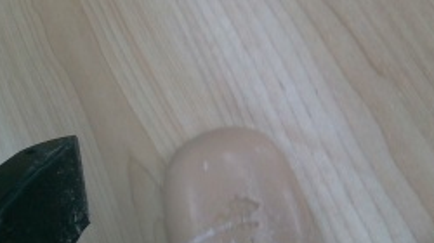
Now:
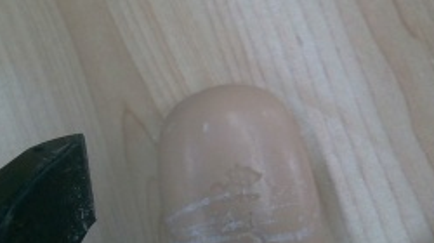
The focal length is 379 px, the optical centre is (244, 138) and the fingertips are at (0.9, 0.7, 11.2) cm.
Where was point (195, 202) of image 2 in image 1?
[201, 234]
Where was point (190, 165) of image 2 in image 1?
[193, 201]
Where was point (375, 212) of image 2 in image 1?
[367, 234]
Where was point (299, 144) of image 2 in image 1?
[290, 176]
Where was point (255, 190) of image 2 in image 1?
[255, 219]
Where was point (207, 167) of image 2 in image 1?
[209, 201]
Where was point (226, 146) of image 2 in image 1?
[225, 181]
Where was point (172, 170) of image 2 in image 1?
[178, 207]
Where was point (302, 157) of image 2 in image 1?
[294, 186]
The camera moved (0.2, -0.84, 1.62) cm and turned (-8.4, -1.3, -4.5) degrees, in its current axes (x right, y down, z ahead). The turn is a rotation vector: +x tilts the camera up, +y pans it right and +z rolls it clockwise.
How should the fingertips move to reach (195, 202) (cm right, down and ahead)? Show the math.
In image 1: (201, 234)
Lens distortion: small
With the camera's turn undone = (201, 234) rotated by (8.4, 1.3, 4.5) degrees = (206, 173)
Shift in y = 173 - 202 = -29 px
Pixels from centre = 173 - 138 = 35 px
Depth = (focal length * move down - pixels from centre * move ahead) / shift = (379 * (-0.84) - 35 * 1.62) / (-29) = (-318.36 - 56.7) / (-29) = -375.06 / (-29) = 12.9 cm
Right of the camera = (x - centre x) * depth / focal length = (195 - 244) * 12.9 / 379 = -1.7 cm
Down from the camera = (y - centre y) * depth / focal length = (202 - 138) * 12.9 / 379 = 2.2 cm
From the fingertips = (right, down, depth) - fingertips = (-1.7, 2.2, 12.9) - (0.9, 0.7, 11.2) = (-2.6, 1.5, 1.7) cm
Between the fingers? no
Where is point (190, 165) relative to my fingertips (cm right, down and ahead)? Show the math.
In image 1: (193, 201)
Lens distortion: small
With the camera's turn undone = (193, 201) rotated by (8.4, 1.3, 4.5) degrees = (200, 141)
Shift in y = 141 - 165 = -24 px
Pixels from centre = 141 - 138 = 3 px
Depth = (focal length * move down - pixels from centre * move ahead) / shift = (379 * (-0.84) - 3 * 1.62) / (-24) = (-318.36 - 4.86) / (-24) = -323.22 / (-24) = 13.5 cm
Right of the camera = (x - centre x) * depth / focal length = (190 - 244) * 13.5 / 379 = -1.9 cm
Down from the camera = (y - centre y) * depth / focal length = (165 - 138) * 13.5 / 379 = 1.0 cm
From the fingertips = (right, down, depth) - fingertips = (-1.9, 1.0, 13.5) - (0.9, 0.7, 11.2) = (-2.8, 0.3, 2.3) cm
Between the fingers? no
